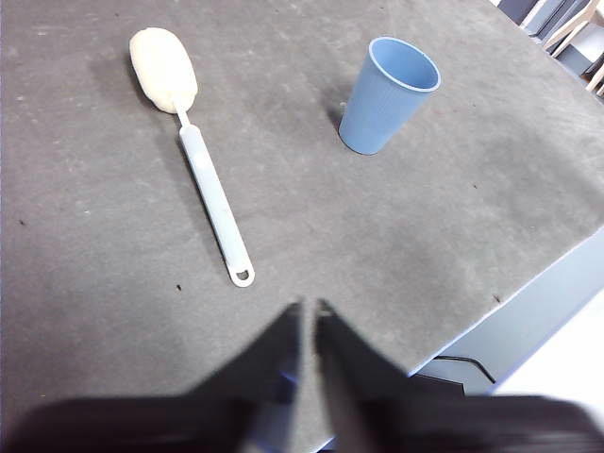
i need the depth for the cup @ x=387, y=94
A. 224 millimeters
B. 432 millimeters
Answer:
B.
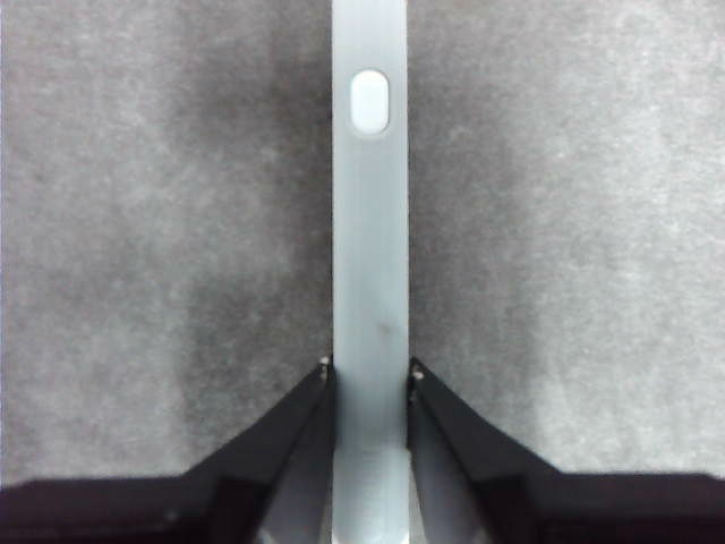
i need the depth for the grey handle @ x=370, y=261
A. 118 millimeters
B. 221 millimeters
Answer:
A.
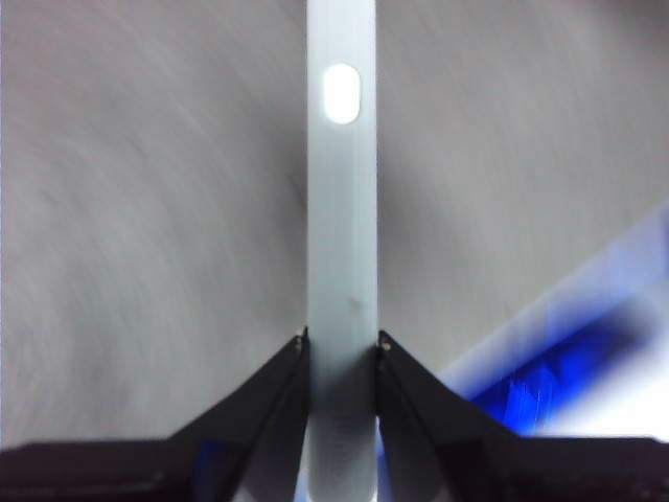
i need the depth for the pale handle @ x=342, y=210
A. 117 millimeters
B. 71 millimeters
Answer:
A.
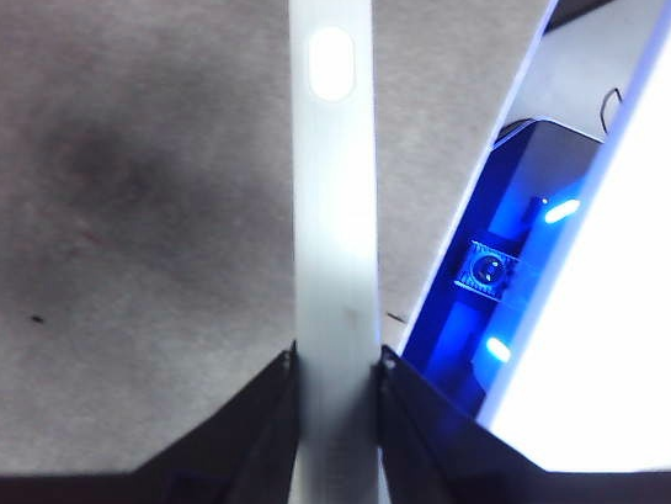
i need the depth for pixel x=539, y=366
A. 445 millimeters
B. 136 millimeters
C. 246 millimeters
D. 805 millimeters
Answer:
C.
